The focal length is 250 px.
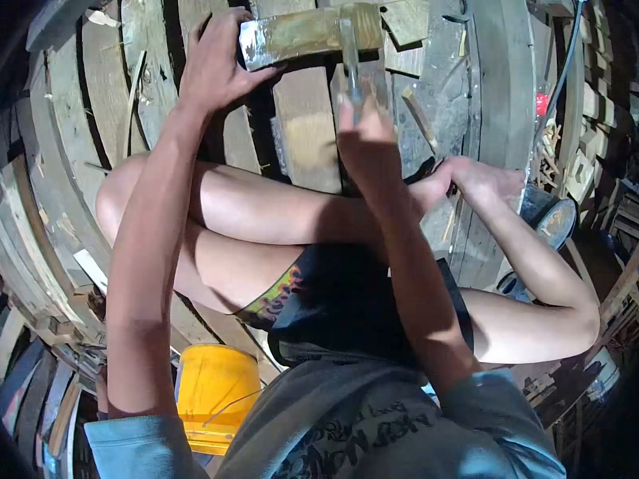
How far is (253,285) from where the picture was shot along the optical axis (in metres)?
0.307

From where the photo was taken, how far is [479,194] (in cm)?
37.5

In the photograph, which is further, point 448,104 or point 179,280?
point 448,104

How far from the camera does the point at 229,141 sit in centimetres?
29.8

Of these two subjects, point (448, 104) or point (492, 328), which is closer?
point (492, 328)

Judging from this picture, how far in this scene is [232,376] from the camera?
1.549 feet

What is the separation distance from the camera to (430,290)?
27.2 centimetres

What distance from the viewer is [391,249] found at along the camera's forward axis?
0.287m

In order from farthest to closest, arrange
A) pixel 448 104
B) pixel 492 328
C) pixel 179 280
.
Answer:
pixel 448 104 > pixel 492 328 > pixel 179 280

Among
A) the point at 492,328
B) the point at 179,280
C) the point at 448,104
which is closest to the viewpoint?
the point at 179,280

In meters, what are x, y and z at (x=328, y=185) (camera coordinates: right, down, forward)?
(0.013, -0.083, 0.374)

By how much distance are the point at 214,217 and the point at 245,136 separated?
0.118 m

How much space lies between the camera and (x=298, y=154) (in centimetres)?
33.3

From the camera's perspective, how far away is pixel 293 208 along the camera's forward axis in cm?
30.8

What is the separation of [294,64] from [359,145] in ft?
0.454

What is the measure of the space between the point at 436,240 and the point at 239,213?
559 millimetres

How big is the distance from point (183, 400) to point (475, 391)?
1.846 feet

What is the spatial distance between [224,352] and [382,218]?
1.605ft

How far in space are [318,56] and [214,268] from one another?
0.966ft

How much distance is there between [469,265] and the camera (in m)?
0.674

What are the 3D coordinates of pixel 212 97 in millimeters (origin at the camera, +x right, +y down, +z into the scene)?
(-121, -157, 222)

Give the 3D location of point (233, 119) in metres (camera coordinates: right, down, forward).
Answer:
(-0.115, -0.156, 0.281)
